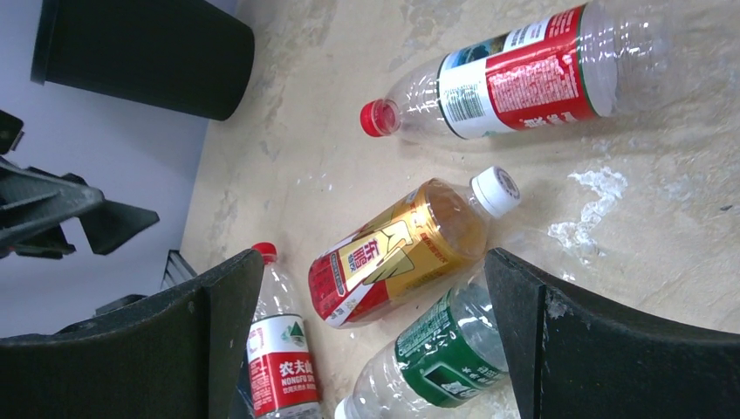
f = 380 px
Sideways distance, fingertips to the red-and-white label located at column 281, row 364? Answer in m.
Measured sideways from the fingers, the position of the red-and-white label located at column 281, row 364 is 0.093 m to the left.

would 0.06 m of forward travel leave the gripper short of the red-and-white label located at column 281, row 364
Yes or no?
no

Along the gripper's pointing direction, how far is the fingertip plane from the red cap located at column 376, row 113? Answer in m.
The remaining forward travel before the fingers are even with the red cap located at column 376, row 113 is 0.189 m.

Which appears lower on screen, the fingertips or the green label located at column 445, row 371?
In the photo, the green label located at column 445, row 371 appears lower than the fingertips.

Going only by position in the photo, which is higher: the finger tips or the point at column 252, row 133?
The point at column 252, row 133 is higher in the photo.

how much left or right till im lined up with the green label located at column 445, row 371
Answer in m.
The TCP must translate sideways to align with the green label located at column 445, row 371, by 0.042 m to the right.

